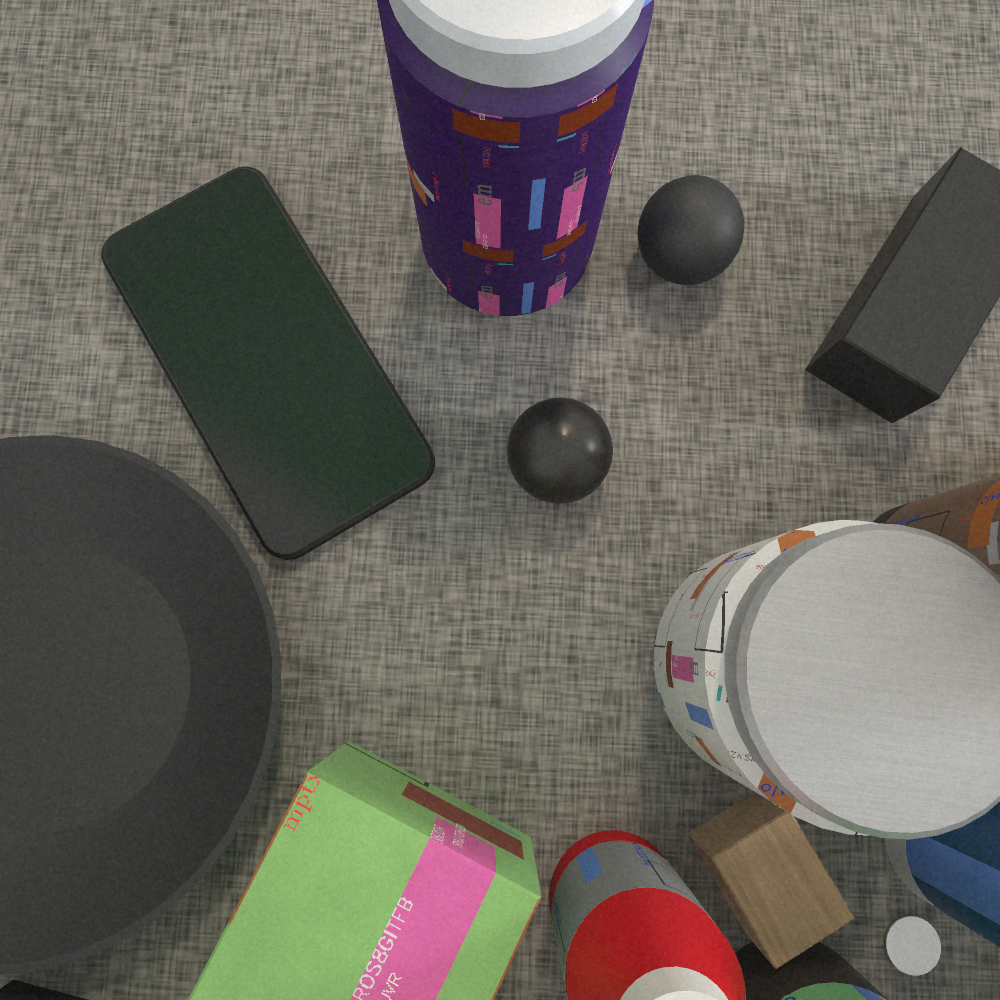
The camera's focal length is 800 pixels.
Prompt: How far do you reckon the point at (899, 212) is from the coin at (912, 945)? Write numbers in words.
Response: eleven inches

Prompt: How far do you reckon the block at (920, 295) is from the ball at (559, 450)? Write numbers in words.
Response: six inches

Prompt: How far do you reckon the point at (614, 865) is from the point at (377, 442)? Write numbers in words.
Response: seven inches

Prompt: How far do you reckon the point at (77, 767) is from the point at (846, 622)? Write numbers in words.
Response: ten inches

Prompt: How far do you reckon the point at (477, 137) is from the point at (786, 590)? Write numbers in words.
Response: six inches

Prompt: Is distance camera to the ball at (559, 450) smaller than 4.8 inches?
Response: no

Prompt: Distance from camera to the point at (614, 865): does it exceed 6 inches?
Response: yes

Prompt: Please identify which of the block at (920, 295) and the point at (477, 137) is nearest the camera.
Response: the point at (477, 137)

